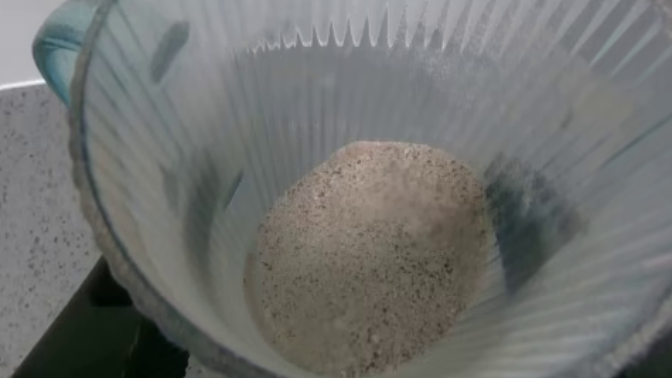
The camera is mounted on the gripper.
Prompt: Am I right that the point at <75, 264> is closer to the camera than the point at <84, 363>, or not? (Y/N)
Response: N

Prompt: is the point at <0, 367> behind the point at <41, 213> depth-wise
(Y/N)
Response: N

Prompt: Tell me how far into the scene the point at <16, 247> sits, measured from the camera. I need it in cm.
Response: 27.4

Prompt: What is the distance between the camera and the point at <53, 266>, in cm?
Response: 26.9

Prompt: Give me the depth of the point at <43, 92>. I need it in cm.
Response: 32.8

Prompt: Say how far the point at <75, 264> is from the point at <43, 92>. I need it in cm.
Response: 14.5

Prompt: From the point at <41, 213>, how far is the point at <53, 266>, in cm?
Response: 4.0

